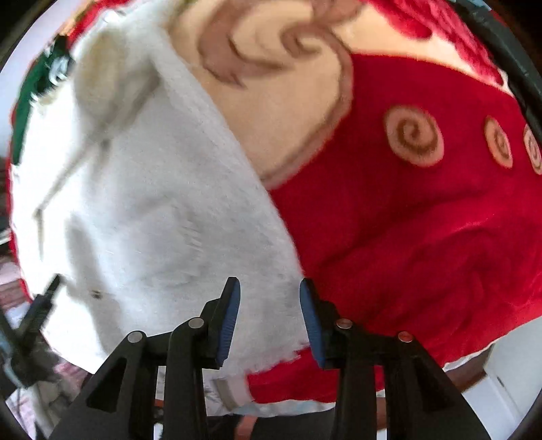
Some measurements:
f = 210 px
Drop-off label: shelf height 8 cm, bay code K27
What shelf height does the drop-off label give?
8 cm
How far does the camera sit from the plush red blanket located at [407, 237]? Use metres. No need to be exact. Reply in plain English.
Along the camera's viewing axis, the plush red blanket located at [407, 237] is 0.14 metres out.
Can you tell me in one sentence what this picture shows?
A crumpled white cloth lies on a red blanket with tan swirl patterns, with dark gripper fingers reaching in from the bottom edge.
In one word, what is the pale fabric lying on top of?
Blanket
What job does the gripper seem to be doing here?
It seems to be handling or folding a white cloth.
